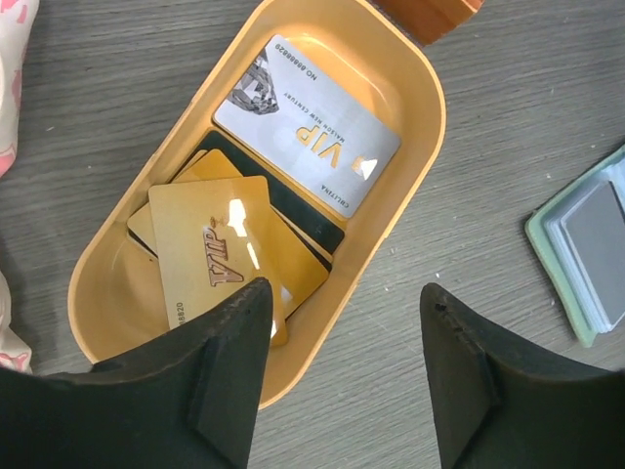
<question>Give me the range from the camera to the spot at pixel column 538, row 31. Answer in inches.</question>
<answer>Around 10.1 in.</answer>
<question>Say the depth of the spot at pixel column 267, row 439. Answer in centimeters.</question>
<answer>Around 23.1 cm.</answer>
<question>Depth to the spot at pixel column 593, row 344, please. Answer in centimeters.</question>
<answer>Around 28.7 cm.</answer>
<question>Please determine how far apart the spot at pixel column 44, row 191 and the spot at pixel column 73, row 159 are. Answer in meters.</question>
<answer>Around 0.019 m.</answer>
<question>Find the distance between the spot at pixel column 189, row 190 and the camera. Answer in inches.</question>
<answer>Around 7.9 in.</answer>
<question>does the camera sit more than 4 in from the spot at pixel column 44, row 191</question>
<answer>Yes.</answer>
